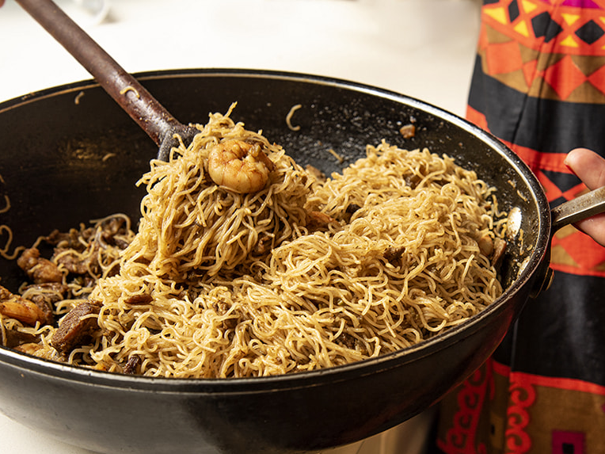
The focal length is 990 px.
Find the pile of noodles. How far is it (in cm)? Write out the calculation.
Position in the image: (291, 266)
Opposite edges: (93, 299), (496, 227)
Size in the image = sqrt((496 - 93)^2 + (299 - 227)^2) = 409 px
Physical size ≈ 20.3 cm
Distance from the camera = focal length * physical size / size in the image = 990 * 20.3 / 409 = 49.1 cm
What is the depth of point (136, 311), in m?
0.484
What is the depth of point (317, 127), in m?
0.613
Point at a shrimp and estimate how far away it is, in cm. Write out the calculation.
Position in the image: (239, 166)
Opposite edges: (208, 159), (270, 174)
Size in the image = sqrt((270 - 208)^2 + (174 - 159)^2) = 64 px
Physical size ≈ 3.1 cm
Distance from the camera = focal length * physical size / size in the image = 990 * 3.1 / 64 = 48.0 cm
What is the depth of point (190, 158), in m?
0.495
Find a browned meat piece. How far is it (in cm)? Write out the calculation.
Position in the image: (75, 326)
Opposite edges: (57, 349), (95, 303)
Size in the image = sqrt((95 - 57)^2 + (349 - 303)^2) = 60 px
Physical size ≈ 2.9 cm
Distance from the camera = focal length * physical size / size in the image = 990 * 2.9 / 60 = 47.9 cm
